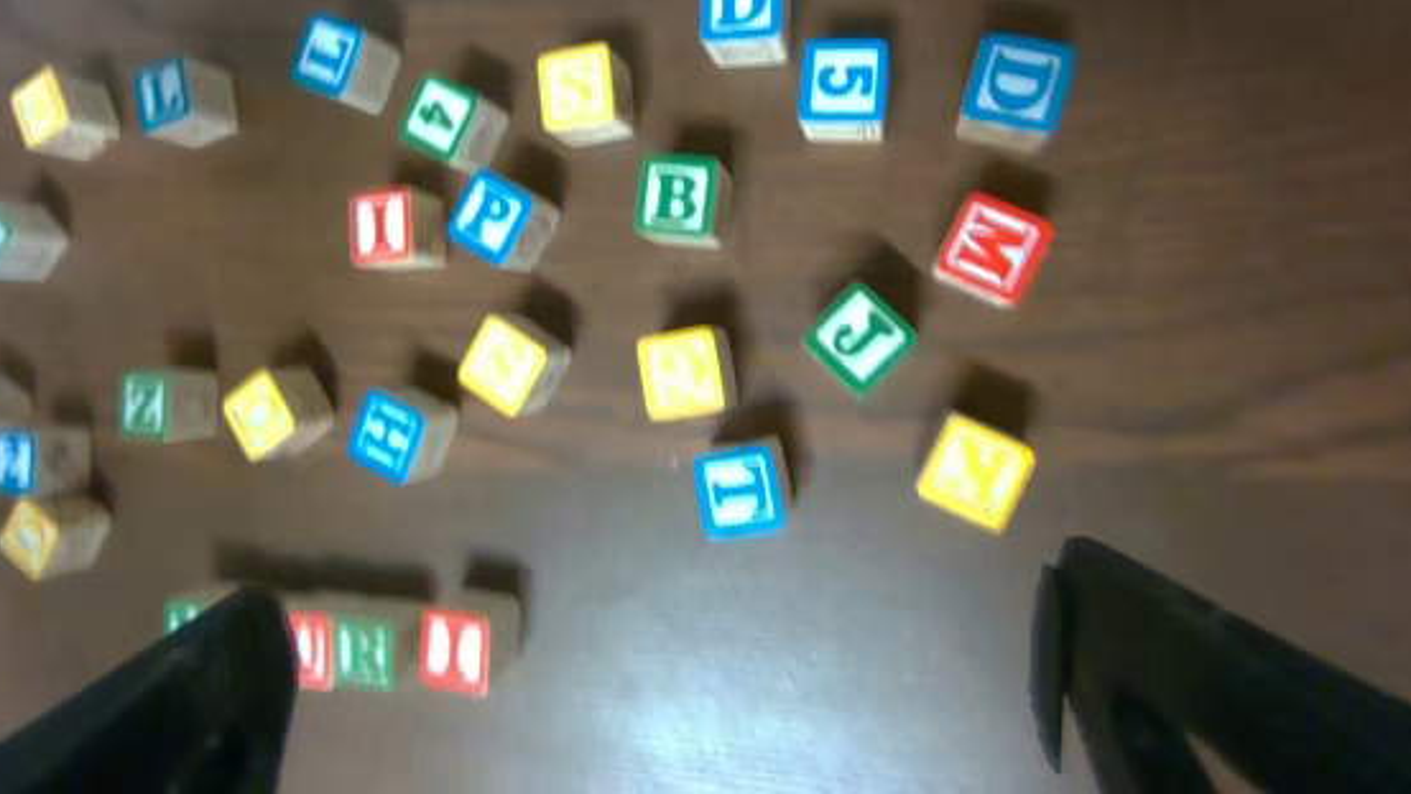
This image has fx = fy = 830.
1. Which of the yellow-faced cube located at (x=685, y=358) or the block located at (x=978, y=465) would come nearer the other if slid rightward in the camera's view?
The yellow-faced cube.
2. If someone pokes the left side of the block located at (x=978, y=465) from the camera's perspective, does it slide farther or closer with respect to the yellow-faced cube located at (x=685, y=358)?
Farther.
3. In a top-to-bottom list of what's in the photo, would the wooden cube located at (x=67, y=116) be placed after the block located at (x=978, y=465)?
No.
